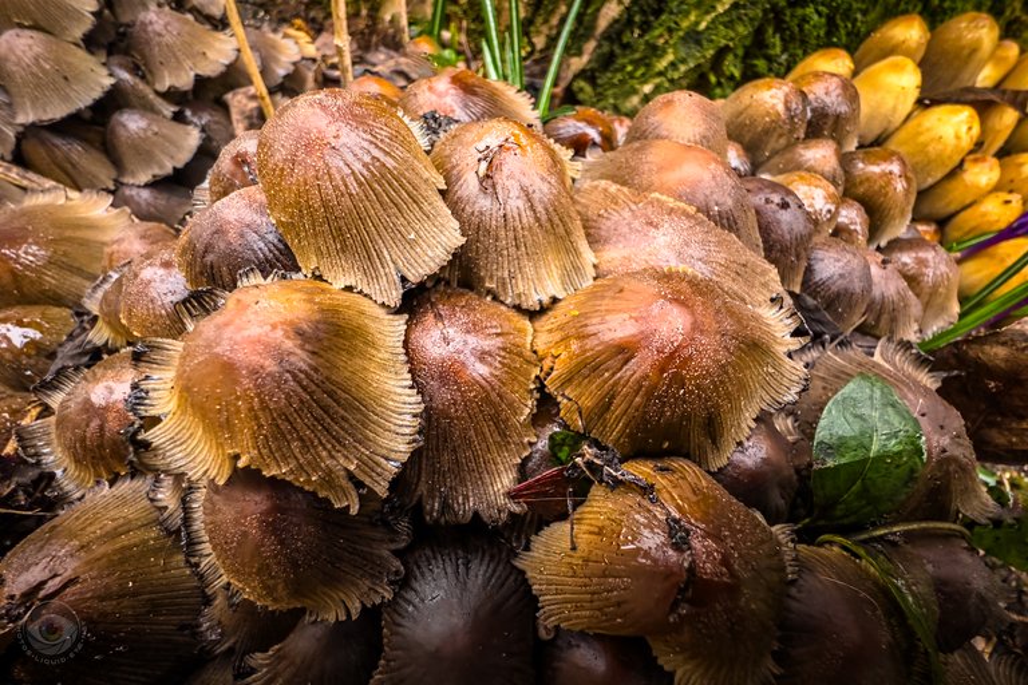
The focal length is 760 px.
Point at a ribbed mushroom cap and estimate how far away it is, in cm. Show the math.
Position in the image: (285, 391)
Endpoints: (141, 394), (414, 391)
Span in pixels = √((414 - 141)² + (394 - 391)²) = 273 px
Real span ≈ 3.4 cm
Depth = focal length × real span / span in pixels = 760 × 3.4 / 273 = 9.5 cm
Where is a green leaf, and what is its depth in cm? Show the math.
Position in the image: (865, 454)
Endpoints: (847, 523), (881, 379)
Span in pixels = √((881 - 847)² + (523 - 379)²) = 148 px
Real span ≈ 2.3 cm
Depth = focal length × real span / span in pixels = 760 × 2.3 / 148 = 11.8 cm
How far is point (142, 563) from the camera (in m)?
0.118
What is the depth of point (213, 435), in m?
0.094
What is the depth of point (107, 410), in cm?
11.9
